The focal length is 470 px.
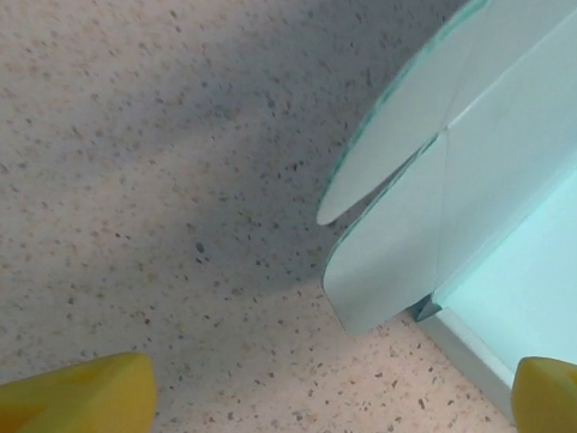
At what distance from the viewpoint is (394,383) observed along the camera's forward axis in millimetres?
205

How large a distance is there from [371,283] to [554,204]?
0.478 feet

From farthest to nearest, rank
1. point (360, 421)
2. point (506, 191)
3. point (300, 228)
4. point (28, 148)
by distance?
point (28, 148) > point (300, 228) > point (360, 421) > point (506, 191)

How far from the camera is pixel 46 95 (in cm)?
26.3

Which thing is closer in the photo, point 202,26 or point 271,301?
point 271,301

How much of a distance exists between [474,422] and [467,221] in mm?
103

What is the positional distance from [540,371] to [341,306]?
0.06m

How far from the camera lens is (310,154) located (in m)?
0.24

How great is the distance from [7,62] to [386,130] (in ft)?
0.89

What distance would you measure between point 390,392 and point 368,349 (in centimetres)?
2.1

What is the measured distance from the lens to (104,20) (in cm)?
27.6

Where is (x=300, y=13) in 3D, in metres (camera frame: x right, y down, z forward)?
(0.007, -0.118, 0.268)

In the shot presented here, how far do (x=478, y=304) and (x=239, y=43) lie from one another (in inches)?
7.41

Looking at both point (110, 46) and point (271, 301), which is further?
point (110, 46)

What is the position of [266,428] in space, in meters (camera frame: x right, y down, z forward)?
(-0.009, 0.092, 0.204)

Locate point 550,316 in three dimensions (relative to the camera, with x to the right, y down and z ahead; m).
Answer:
(0.121, 0.046, 0.207)

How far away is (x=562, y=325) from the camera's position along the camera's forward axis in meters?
0.20

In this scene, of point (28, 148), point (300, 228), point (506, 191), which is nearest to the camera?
point (506, 191)

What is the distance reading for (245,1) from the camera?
273mm

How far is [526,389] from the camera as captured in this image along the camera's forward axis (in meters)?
0.09

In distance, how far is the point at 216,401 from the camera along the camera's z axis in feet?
0.69

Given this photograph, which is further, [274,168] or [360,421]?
[274,168]

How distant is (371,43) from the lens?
25.9cm
